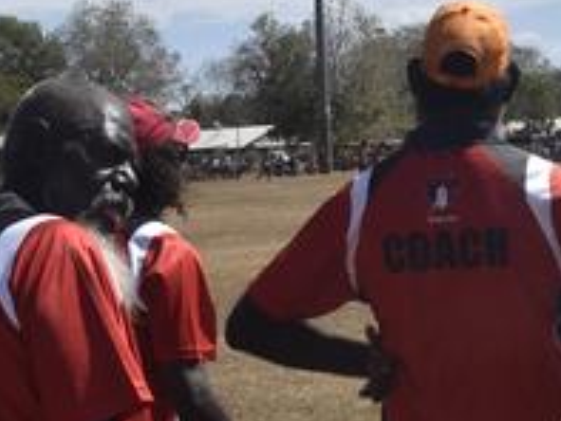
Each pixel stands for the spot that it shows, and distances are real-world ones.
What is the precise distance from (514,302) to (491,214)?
21cm

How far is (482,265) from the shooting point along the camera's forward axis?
319cm

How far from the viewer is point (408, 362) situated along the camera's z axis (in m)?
3.27

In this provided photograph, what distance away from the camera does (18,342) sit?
2.29 meters

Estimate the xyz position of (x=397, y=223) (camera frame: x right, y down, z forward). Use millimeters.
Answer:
(278, 31, 3292)

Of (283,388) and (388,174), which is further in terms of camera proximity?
(283,388)

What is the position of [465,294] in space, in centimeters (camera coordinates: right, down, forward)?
(43, 19, 320)

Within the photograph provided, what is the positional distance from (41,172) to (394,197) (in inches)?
40.9

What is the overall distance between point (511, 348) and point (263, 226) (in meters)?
26.3

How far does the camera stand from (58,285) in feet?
7.48

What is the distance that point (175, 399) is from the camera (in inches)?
135

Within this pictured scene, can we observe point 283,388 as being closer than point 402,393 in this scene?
No

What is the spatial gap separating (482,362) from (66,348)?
1.25 metres

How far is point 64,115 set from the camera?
102 inches

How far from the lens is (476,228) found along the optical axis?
3201 millimetres

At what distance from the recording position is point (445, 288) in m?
3.22

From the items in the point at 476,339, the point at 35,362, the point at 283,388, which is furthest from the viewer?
the point at 283,388

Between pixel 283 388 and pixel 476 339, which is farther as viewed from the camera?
pixel 283 388

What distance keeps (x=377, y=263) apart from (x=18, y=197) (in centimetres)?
106

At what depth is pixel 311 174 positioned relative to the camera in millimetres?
73194

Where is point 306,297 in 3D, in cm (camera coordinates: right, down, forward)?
(7, 22, 356)

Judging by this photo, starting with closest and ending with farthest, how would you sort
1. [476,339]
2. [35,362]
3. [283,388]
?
[35,362], [476,339], [283,388]

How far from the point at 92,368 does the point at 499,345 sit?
1.24 meters
